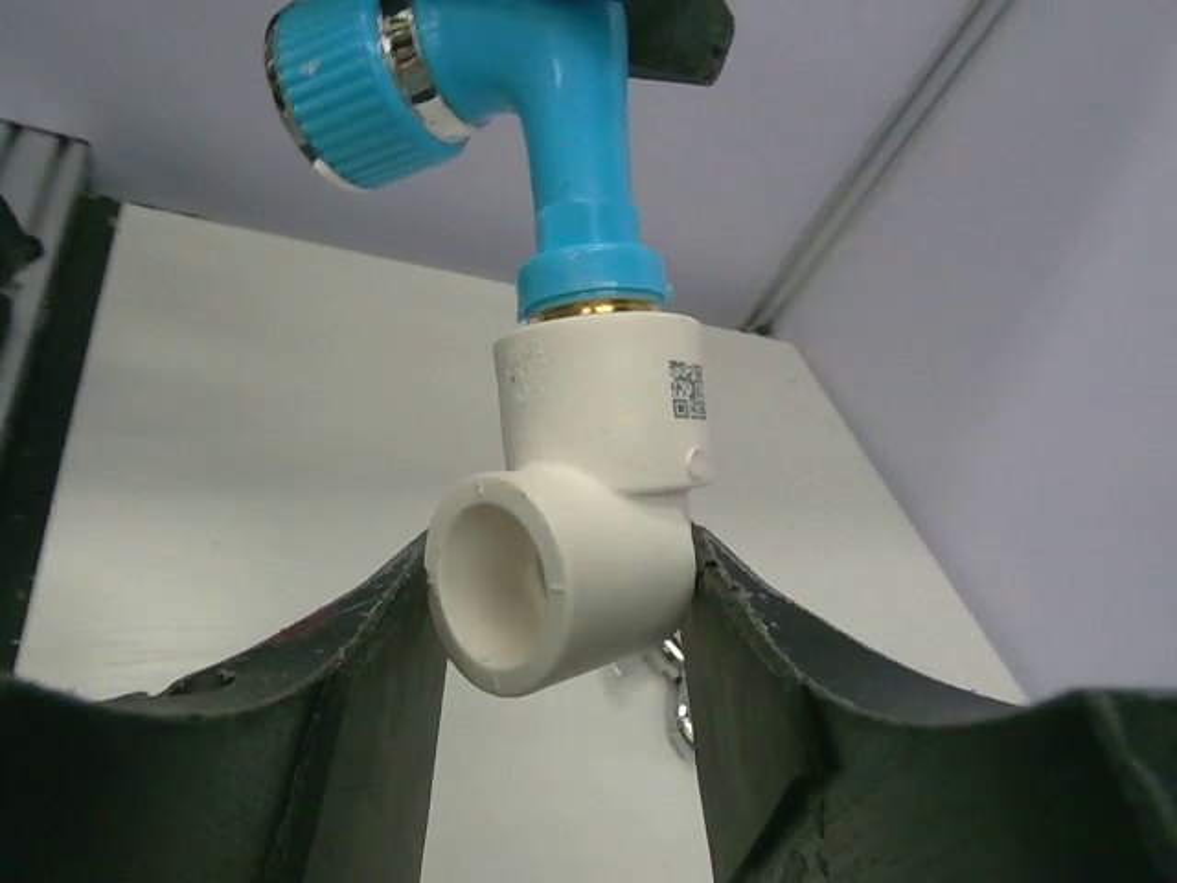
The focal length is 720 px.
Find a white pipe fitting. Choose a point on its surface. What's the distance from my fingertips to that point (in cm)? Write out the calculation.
Where the fingertips would meet: pixel (570, 545), depth ≈ 14.9 cm
White pipe fitting: pixel (561, 552), depth ≈ 10.7 cm
Ahead = object depth - fingertip depth = 10.7 - 14.9 = -4.2 cm
Right of the fingertips ≈ 0.0 cm
Down from the fingertips ≈ -0.5 cm
Total distance = √(ahead² + right² + down²) = √((-4.2)² + 0.0² + (-0.5)²) = 4.2 cm
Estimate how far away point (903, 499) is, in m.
0.743
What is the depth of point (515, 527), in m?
0.120
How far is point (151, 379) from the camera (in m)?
0.449
